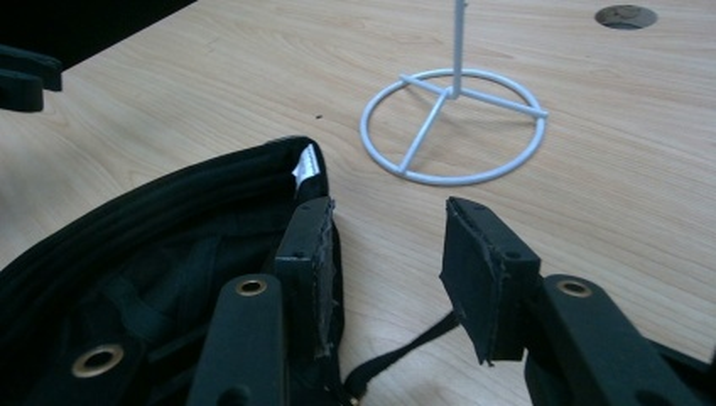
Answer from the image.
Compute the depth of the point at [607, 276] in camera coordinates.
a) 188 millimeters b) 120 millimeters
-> a
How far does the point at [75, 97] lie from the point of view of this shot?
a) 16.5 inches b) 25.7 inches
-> a
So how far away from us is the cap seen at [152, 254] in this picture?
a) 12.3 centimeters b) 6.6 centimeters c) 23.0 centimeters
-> c
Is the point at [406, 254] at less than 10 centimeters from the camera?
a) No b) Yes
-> a
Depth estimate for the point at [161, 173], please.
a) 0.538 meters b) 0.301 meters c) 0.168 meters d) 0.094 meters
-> b
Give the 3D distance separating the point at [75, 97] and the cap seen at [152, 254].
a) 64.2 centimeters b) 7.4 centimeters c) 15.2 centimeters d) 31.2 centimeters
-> d
